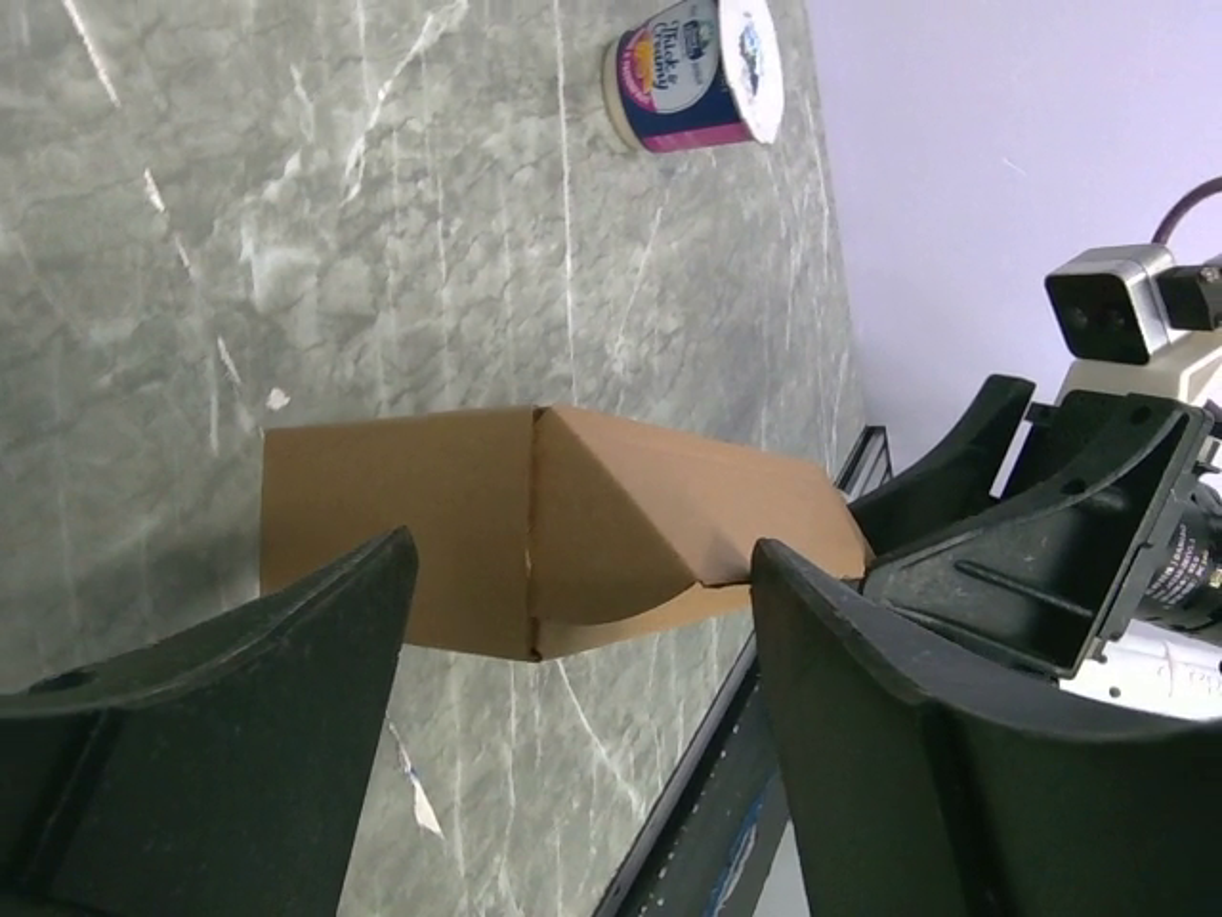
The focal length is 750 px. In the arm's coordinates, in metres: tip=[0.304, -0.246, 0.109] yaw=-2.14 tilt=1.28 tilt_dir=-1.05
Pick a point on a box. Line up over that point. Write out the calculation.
Box: pixel (575, 530)
Spot straight below the gripper: (578, 552)
Error right in the image ≈ 0.000 m
Error up in the image ≈ 0.004 m
Image right, in the arm's axes = (cos(yaw), sin(yaw)) = (cos(-2.14), sin(-2.14)) = (-0.539, -0.842)
Image up, in the arm's axes = (-sin(yaw), cos(yaw)) = (0.842, -0.539)
Move = error right · image right + error up · image up = 0.000 · (-0.539, -0.842) + 0.004 · (0.842, -0.539) = (0.003, -0.002) m
Target = tip + move = (0.304, -0.246) + (0.003, -0.002) = (0.307, -0.248) m
Distance to move = √(0.003² + (-0.002)²) = 0.004 m
Already lined up (within 0.02 m)? 0.004 < 0.02, so yes
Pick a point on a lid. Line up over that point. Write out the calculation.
Lid: pixel (753, 75)
Spot straight below the gripper: (578, 552)
Error right in the image ≈ 0.162 m
Error up in the image ≈ 0.211 m
Image right, in the arm's axes = (cos(yaw), sin(yaw)) = (cos(-2.14), sin(-2.14)) = (-0.539, -0.842)
Image up, in the arm's axes = (-sin(yaw), cos(yaw)) = (0.842, -0.539)
Move = error right · image right + error up · image up = 0.162 · (-0.539, -0.842) + 0.211 · (0.842, -0.539) = (0.090, -0.250) m
Target = tip + move = (0.304, -0.246) + (0.090, -0.250) = (0.394, -0.496) m
Distance to move = √(0.090² + (-0.250)²) = 0.266 m
Already lined up (within 0.02 m)? 0.266 ≥ 0.02, so no
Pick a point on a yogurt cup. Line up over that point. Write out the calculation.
Yogurt cup: pixel (694, 81)
Spot straight below the gripper: (578, 552)
Error right in the image ≈ 0.137 m
Error up in the image ≈ 0.201 m
Image right, in the arm's axes = (cos(yaw), sin(yaw)) = (cos(-2.14), sin(-2.14)) = (-0.539, -0.842)
Image up, in the arm's axes = (-sin(yaw), cos(yaw)) = (0.842, -0.539)
Move = error right · image right + error up · image up = 0.137 · (-0.539, -0.842) + 0.201 · (0.842, -0.539) = (0.095, -0.224) m
Target = tip + move = (0.304, -0.246) + (0.095, -0.224) = (0.399, -0.470) m
Distance to move = √(0.095² + (-0.224)²) = 0.243 m
Already lined up (within 0.02 m)? 0.243 ≥ 0.02, so no
